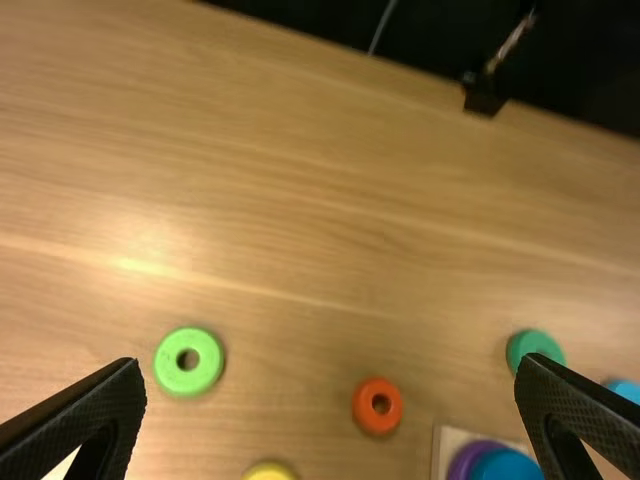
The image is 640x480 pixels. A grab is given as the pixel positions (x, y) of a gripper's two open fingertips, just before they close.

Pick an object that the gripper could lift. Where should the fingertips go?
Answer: [[369, 366], [377, 445]]

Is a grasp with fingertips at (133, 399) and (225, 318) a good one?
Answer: Yes

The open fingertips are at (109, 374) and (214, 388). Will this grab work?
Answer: No

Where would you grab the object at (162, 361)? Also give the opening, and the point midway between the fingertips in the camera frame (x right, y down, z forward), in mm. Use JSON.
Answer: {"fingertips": [[142, 385], [231, 343]], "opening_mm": 72, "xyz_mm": [-106, 99, 309]}

